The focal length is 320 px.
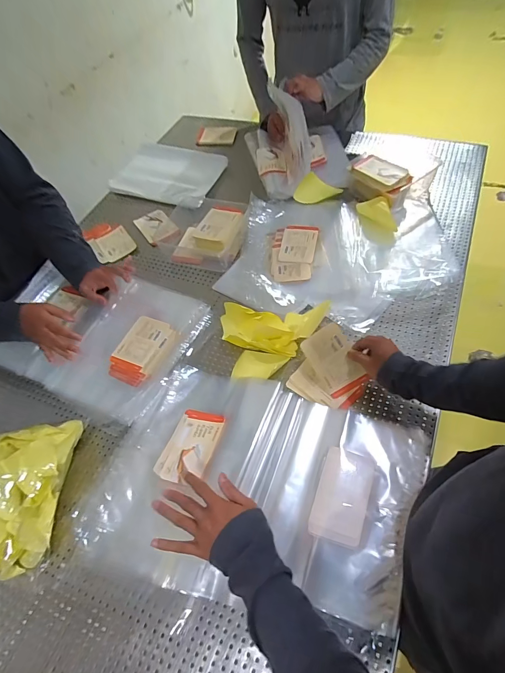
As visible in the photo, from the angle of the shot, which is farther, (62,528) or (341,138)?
(341,138)

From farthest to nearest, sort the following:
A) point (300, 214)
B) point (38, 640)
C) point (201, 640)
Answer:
1. point (300, 214)
2. point (38, 640)
3. point (201, 640)

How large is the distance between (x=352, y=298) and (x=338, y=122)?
0.69 metres

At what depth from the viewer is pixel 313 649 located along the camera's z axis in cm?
25.7

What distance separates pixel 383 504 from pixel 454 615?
222 mm

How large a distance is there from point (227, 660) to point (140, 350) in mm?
581

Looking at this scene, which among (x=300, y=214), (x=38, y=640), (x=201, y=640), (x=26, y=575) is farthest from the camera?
(x=300, y=214)

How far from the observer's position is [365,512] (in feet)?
1.50

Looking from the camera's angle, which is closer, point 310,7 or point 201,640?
point 201,640

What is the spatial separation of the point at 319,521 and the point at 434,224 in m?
0.77

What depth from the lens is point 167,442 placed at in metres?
0.59

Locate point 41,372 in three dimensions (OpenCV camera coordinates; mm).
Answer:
(-447, 90, 761)

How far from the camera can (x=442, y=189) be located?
905 mm

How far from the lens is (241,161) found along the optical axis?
1.27 meters

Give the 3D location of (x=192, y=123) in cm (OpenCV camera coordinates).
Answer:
(-18.9, -72.7, 129.5)

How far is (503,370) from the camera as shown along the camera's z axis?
1.298 feet

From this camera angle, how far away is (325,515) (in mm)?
462

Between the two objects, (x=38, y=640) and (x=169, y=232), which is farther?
(x=169, y=232)

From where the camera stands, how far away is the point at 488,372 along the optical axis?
1.336 ft

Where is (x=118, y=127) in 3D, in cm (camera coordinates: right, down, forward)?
(-60.8, -96.5, 180.2)

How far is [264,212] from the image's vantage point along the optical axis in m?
0.90

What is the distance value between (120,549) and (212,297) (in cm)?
53.5

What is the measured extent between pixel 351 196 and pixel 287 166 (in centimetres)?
23.7
